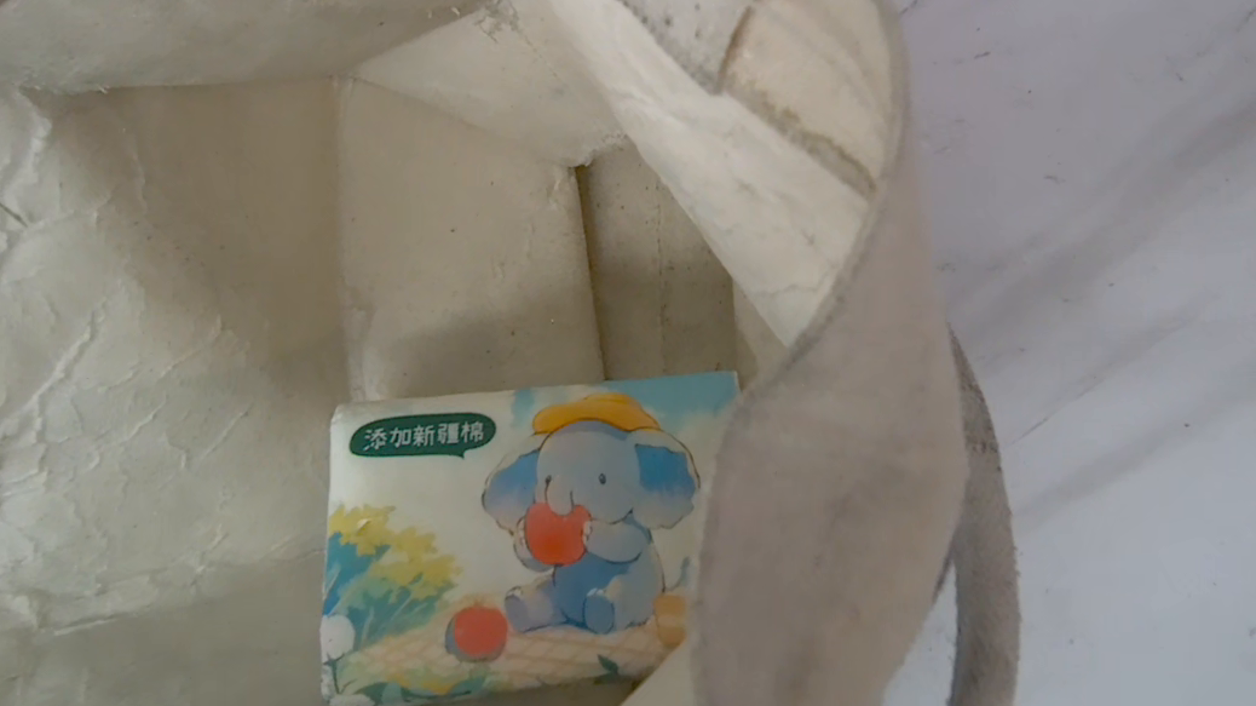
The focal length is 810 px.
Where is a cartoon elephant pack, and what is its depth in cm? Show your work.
Position in the image: (600, 480)
Edge pixels: (573, 401), (617, 629)
Apparent span = √((617 − 573)² + (629 − 401)²) = 232 px
Physical span ≈ 6.9 cm
Depth = focal length × physical span / apparent span = 810 × 6.9 / 232 = 24.1 cm
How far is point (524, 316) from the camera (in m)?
0.330
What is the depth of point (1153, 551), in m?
0.274
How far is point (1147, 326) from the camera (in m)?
0.288
